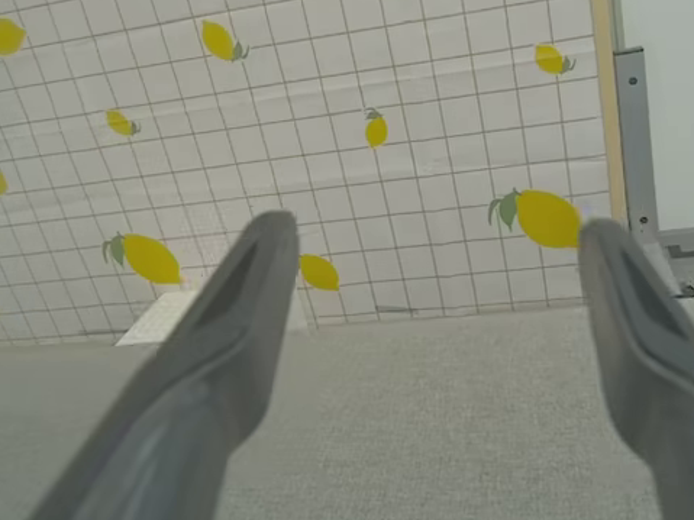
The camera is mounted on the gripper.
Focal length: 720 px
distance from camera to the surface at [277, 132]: 96.0cm
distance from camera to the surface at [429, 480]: 33.3cm
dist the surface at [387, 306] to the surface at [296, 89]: 33.4cm
